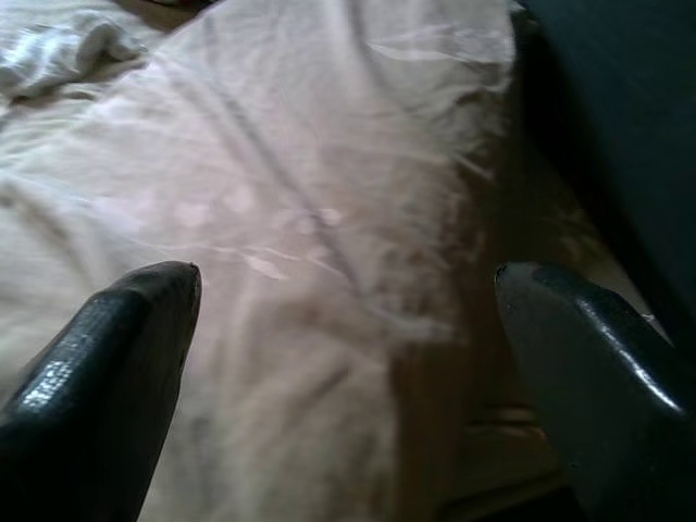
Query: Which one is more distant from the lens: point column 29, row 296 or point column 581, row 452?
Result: point column 29, row 296
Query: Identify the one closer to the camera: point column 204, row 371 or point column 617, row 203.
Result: point column 204, row 371
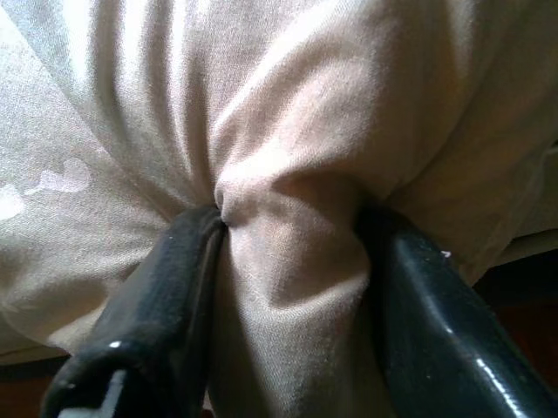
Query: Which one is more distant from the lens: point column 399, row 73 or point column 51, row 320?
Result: point column 51, row 320
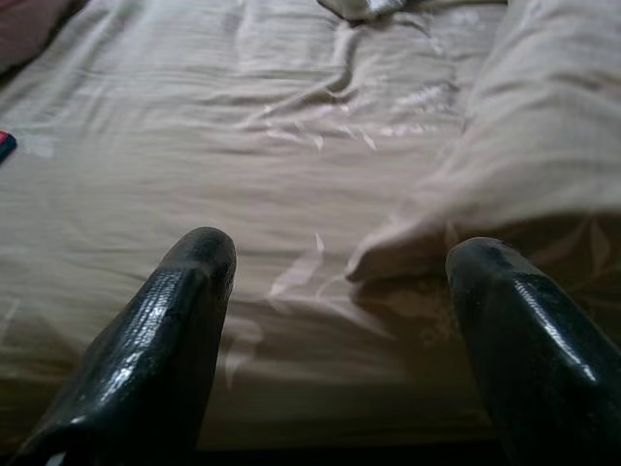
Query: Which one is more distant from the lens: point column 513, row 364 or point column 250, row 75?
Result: point column 250, row 75
